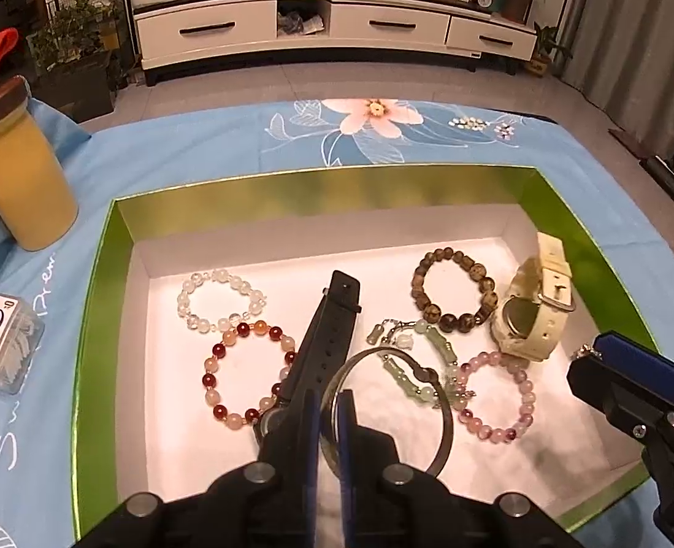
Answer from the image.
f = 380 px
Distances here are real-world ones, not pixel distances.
**Question:** How far off is point [599, 127] from point [392, 361]?
**Answer:** 88.4 in

**Question:** Which is nearest the camera out of point [555, 466] and point [585, 34]?
**Answer:** Point [555, 466]

**Question:** Is point [445, 223] nearer the camera than point [392, 361] is?
**Answer:** No

